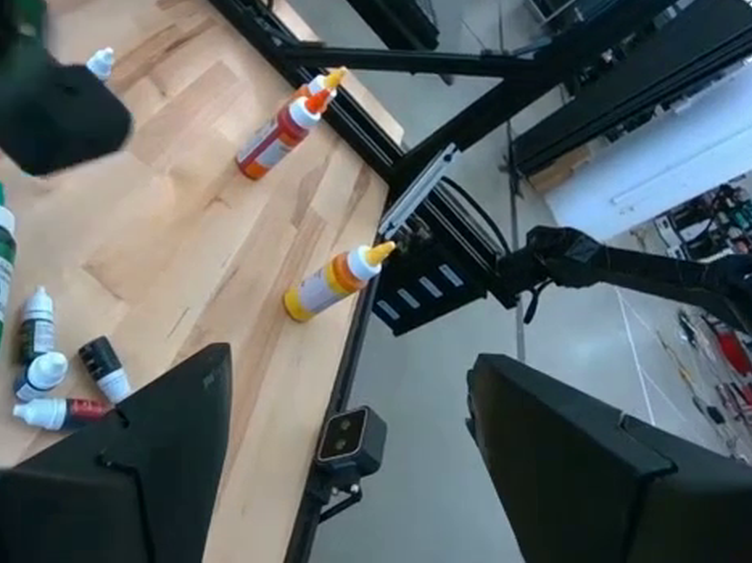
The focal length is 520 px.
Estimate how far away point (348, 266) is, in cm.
43.4
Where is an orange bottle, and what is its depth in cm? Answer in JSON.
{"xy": [284, 131], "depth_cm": 48.2}
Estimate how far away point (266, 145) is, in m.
0.49
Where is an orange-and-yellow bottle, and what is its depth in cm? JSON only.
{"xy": [353, 267], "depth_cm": 43.2}
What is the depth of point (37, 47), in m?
0.24
